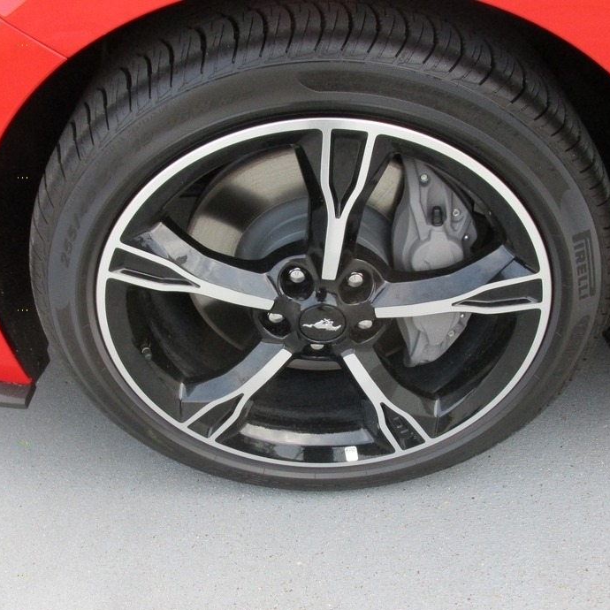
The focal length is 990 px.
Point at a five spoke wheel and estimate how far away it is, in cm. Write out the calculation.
Pixel: (321, 295)
Endpoints: (96, 299), (549, 288)
Span in the image = sqrt((549 - 96)^2 + (299 - 288)^2) = 453 px
Real span: about 54.1 cm
Depth = focal length * real span / span in the image = 990 * 54.1 / 453 = 118.2 cm
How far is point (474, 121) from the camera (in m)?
1.011
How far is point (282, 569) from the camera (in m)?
1.243
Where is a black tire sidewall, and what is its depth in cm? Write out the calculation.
Pixel: (323, 99)
Endpoints: (51, 239), (598, 234)
Span in the image = sqrt((598 - 51)^2 + (239 - 234)^2) = 547 px
Real span: about 58.1 cm
Depth = focal length * real span / span in the image = 990 * 58.1 / 547 = 105.2 cm
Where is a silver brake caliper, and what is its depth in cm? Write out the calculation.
Pixel: (430, 248)
Endpoints: (426, 164), (431, 361)
Span in the image = sqrt((431 - 426)^2 + (361 - 164)^2) = 197 px
Real span: about 23.1 cm
Depth = focal length * real span / span in the image = 990 * 23.1 / 197 = 116.1 cm
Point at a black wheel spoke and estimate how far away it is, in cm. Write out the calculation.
Pixel: (467, 291)
Endpoints: (372, 301), (541, 279)
Span in the image = sqrt((541 - 372)^2 + (301 - 279)^2) = 170 px
Real span: about 19.5 cm
Depth = focal length * real span / span in the image = 990 * 19.5 / 170 = 113.6 cm
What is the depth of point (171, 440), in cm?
125.9
